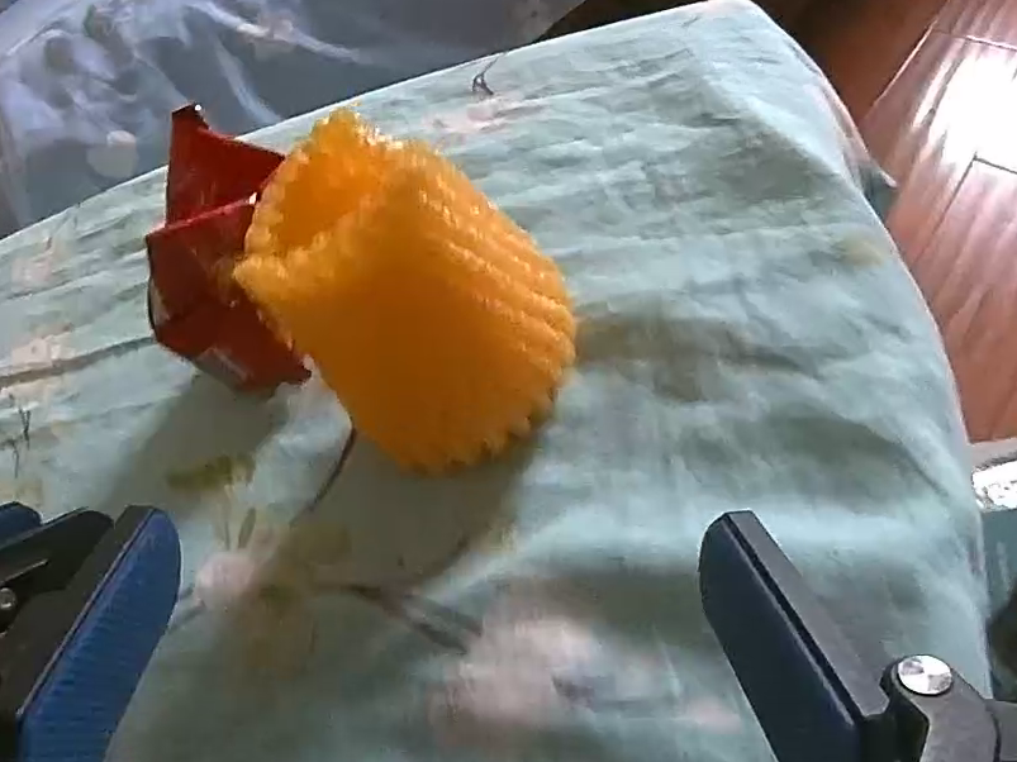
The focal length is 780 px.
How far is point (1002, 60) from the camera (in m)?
0.895
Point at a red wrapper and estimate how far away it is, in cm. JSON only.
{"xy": [210, 249], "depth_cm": 21.1}
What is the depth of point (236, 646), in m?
0.181
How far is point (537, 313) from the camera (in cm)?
18.3
